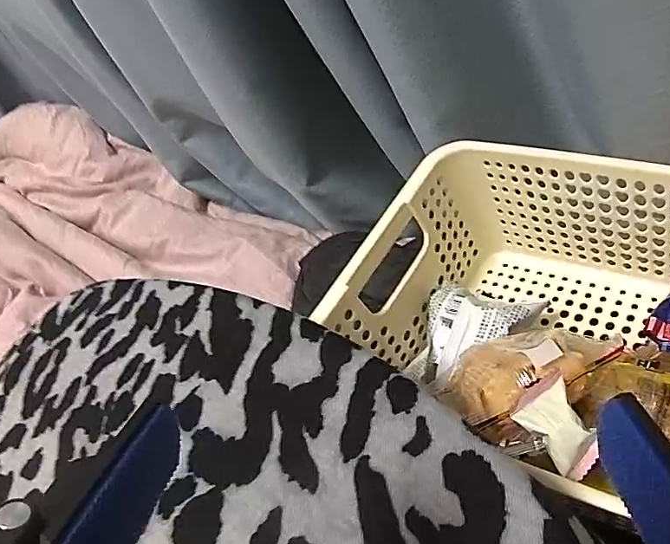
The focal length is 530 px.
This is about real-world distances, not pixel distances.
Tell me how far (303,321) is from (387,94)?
0.690ft

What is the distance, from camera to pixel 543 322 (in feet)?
1.165

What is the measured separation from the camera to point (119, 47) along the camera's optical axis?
511 mm

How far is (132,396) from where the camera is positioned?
0.257 meters

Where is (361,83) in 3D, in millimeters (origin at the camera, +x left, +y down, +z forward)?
(-18, -142, 384)

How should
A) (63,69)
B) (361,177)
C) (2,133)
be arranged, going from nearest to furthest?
(361,177)
(63,69)
(2,133)

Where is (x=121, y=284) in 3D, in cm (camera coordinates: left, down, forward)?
(14.3, 0.9, 33.7)

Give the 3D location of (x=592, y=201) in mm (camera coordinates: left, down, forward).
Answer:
(-162, -44, 306)

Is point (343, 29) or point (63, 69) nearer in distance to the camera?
point (343, 29)

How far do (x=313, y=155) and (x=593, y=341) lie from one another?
295 millimetres

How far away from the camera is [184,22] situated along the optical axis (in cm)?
36.3

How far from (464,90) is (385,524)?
302 mm

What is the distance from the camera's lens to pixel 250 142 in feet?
1.468

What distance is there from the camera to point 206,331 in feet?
0.896

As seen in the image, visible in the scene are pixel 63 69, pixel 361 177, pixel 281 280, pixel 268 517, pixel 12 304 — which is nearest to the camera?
pixel 268 517

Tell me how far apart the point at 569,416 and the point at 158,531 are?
0.587 ft

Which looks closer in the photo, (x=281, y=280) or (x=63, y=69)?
(x=281, y=280)

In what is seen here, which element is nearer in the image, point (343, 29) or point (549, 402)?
point (549, 402)

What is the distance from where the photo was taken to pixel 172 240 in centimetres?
66.6

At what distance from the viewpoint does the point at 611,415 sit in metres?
0.101

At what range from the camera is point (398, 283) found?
359mm

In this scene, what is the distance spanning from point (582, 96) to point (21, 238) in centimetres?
73.8

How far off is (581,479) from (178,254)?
21.52 inches
